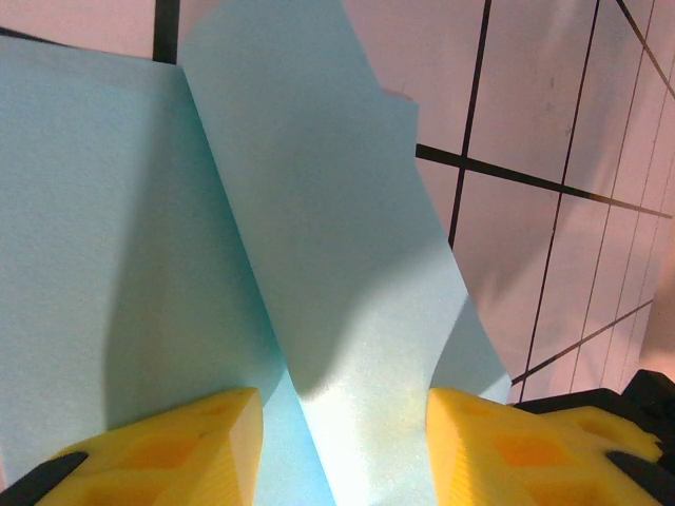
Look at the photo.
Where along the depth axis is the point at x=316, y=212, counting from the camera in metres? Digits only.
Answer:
0.073
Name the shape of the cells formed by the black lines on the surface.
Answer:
Four-sided, like squares or rectangles
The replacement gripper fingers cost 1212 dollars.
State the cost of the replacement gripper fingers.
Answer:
The replacement gripper fingers cost 1212 dollars.
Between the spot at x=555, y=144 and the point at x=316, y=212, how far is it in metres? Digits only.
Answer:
0.163
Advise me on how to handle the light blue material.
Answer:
Grip it gently by an edge so that it doesn't crumple or tear.
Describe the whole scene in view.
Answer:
Light blue, paper-like material with a folded or overlapping section lies on a pale pinkish surface marked with a grid of black lines. Two yellow gripper fingers with black parts reach in from the bottom edge. Soft shadows fall across the material and the surface.
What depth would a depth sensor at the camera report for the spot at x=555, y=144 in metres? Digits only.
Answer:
0.191
